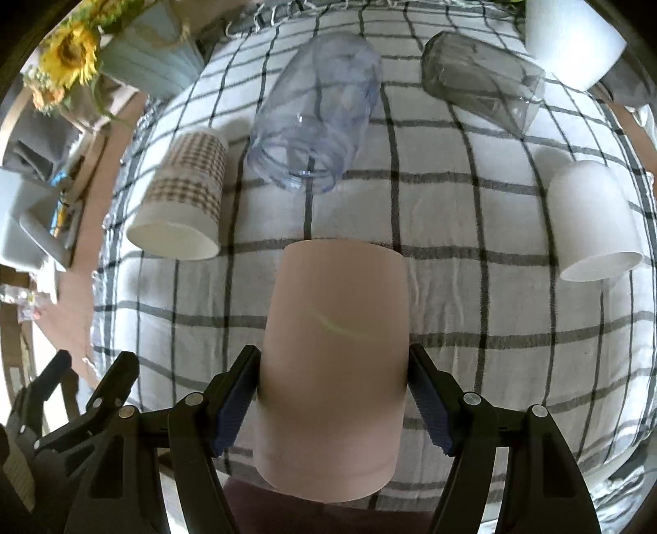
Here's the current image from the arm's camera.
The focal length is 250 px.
1. So how far is the checked cloth seen at (x=472, y=328) from the pink cup seen at (x=335, y=353) (cm)? Leave out the unit.
9.8
2. Is the pink cup seen at (x=335, y=353) less than 20cm away from where the picture was taken? (yes/no)
yes
3. closest to cam between the surface at (x=256, y=330) and the checked cloth seen at (x=472, y=328)?
checked cloth seen at (x=472, y=328)
4. camera to the plaid paper cup seen at (x=184, y=201) distance pls
Use cm. Leave out the unit.
13.2
5. From the camera, how far is the surface at (x=509, y=155) (cm)? Leave out the unit.
14.0
6. What distance is the surface at (x=415, y=440) from the camera at (cm)? Leave out the unit.
13.2
7. Could you estimate how far the surface at (x=335, y=74) is from the camera (cm)? Leave out the unit.
10.8
8. Is distance camera to the surface at (x=470, y=85) smaller than 6.7cm? (yes/no)
no
